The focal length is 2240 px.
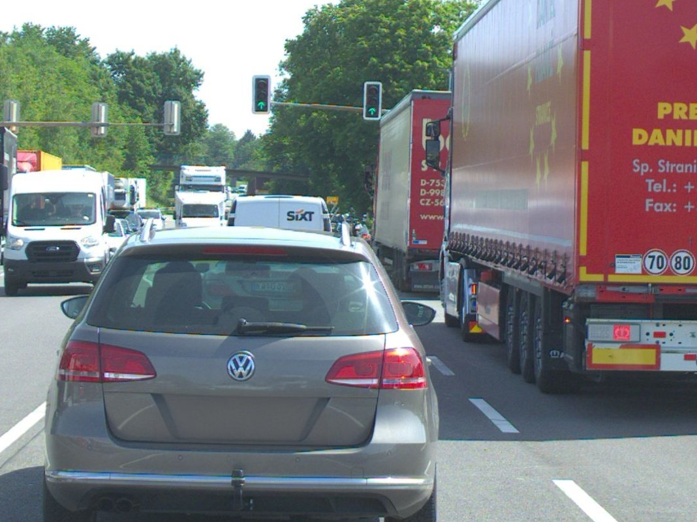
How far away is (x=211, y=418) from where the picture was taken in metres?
9.13

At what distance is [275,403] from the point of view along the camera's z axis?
906cm

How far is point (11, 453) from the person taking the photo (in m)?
14.1

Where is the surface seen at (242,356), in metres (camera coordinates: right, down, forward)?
(-0.43, 0.39, 9.10)

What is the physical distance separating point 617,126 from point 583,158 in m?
1.27

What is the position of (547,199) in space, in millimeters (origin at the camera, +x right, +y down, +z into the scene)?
(1818, -564, 20425)

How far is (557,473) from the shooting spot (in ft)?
44.9

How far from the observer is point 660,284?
16.8 metres

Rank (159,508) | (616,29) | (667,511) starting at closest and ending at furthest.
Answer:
(159,508) → (667,511) → (616,29)

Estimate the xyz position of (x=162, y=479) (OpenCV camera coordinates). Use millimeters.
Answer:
(-747, 873, 8981)

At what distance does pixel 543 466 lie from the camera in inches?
554

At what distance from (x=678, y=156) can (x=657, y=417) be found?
213cm

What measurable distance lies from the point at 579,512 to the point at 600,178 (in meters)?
5.07

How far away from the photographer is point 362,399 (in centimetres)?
906

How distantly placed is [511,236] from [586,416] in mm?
6613

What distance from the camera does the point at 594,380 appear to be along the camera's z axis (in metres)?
19.5

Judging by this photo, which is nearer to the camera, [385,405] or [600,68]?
[385,405]

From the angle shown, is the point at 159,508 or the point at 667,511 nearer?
the point at 159,508

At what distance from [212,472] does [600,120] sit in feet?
27.2

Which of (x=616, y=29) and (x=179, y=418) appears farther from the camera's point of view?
(x=616, y=29)

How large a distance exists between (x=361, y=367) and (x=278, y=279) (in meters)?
0.51

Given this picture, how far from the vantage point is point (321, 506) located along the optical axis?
356 inches

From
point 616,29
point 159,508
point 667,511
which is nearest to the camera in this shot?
point 159,508
